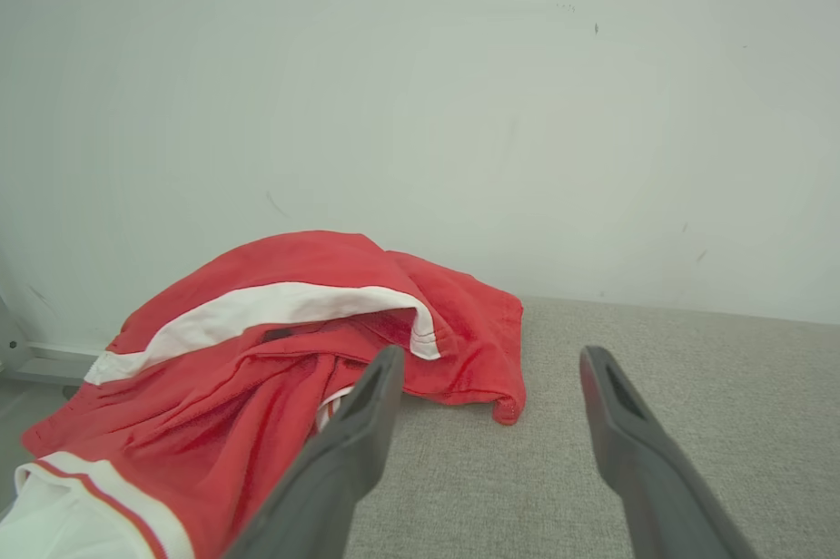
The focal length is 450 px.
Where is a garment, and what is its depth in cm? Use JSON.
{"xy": [227, 370], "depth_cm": 22.5}
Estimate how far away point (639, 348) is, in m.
0.337
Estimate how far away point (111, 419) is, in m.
0.251
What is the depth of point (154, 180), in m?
0.573
